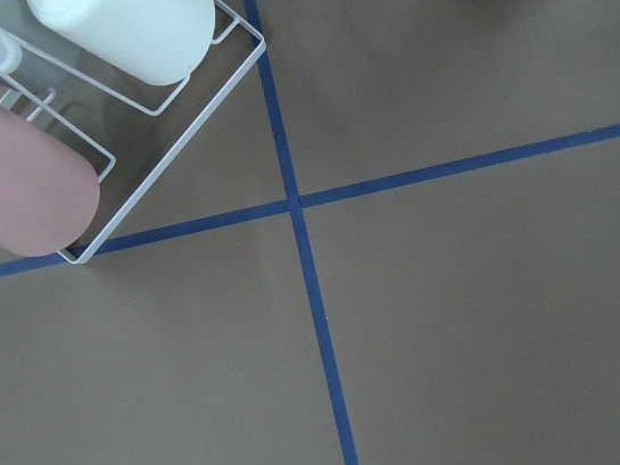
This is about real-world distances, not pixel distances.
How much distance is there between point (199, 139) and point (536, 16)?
0.921 feet

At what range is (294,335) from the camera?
1.325ft

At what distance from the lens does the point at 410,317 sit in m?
0.399

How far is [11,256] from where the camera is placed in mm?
421

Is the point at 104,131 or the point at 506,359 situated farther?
the point at 104,131

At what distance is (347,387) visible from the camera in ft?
1.310

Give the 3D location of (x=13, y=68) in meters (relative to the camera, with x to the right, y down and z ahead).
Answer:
(-0.147, -0.081, 0.265)

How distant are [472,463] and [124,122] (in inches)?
14.63

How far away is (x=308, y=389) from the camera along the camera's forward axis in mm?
401

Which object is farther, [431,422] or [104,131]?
[104,131]

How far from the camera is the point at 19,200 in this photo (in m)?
0.300

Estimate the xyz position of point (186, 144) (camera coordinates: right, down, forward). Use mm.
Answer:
(-97, -69, 418)

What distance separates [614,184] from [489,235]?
103 millimetres

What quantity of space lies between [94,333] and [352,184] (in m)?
0.228

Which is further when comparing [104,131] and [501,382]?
[104,131]

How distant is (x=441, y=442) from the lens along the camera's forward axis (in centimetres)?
39.2

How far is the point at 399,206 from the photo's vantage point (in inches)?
15.92

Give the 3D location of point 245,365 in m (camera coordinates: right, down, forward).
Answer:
(-0.049, 0.101, 0.405)

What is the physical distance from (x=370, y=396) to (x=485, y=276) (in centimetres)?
12.5

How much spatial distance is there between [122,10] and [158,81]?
0.062m

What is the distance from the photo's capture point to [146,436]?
406 millimetres
